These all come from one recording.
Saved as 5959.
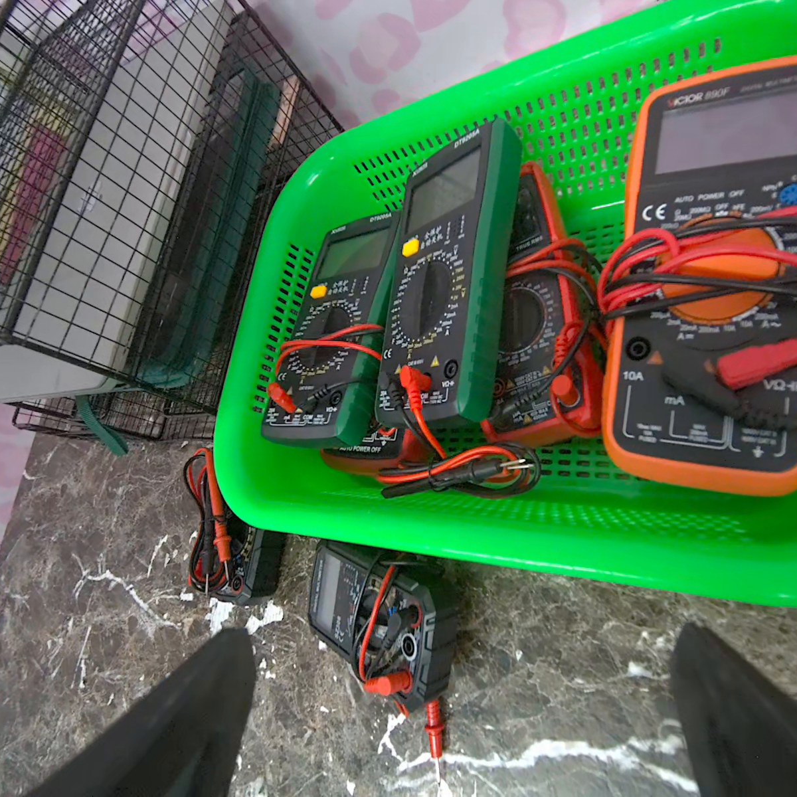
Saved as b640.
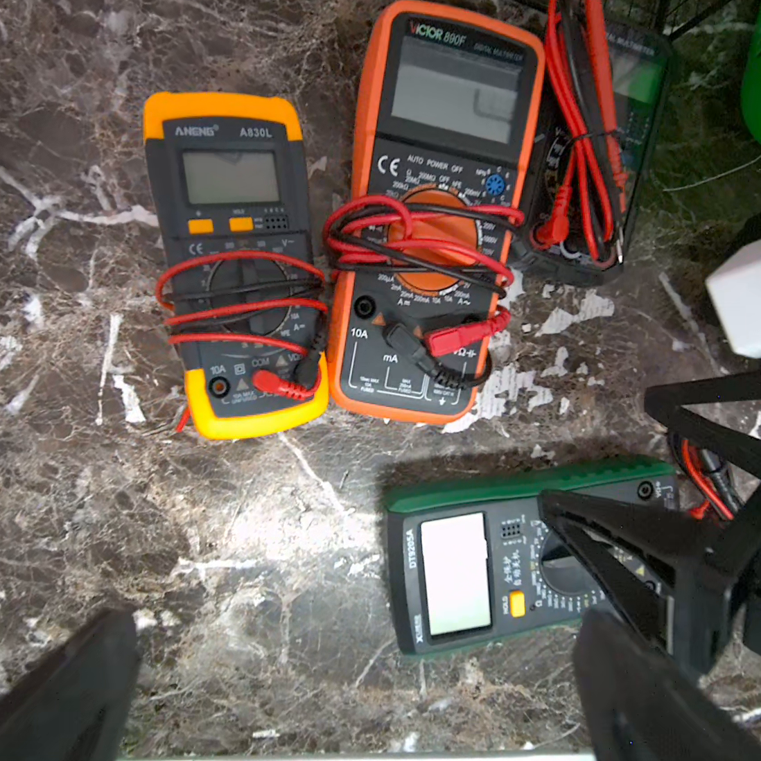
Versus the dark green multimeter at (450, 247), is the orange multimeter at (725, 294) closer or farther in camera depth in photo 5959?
closer
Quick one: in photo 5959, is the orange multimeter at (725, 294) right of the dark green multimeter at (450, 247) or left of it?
right
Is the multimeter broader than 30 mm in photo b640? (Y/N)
Y
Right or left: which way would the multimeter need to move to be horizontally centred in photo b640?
right
